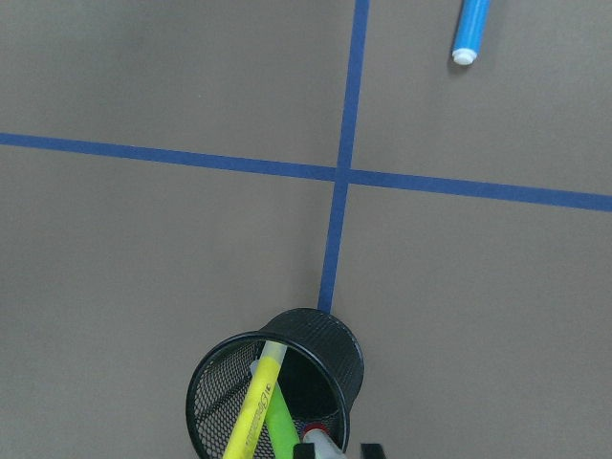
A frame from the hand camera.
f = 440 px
depth at pixel (216, 257) (millimetres) = 340
estimated depth of pixel (242, 138) (millimetres) = 334
pixel (351, 226) / pixel (242, 138) distance (millimetres) = 106
closer: pixel (104, 157) or pixel (441, 36) = pixel (441, 36)
Euclidean pixel (441, 36)–pixel (216, 257) (millimetres) = 224
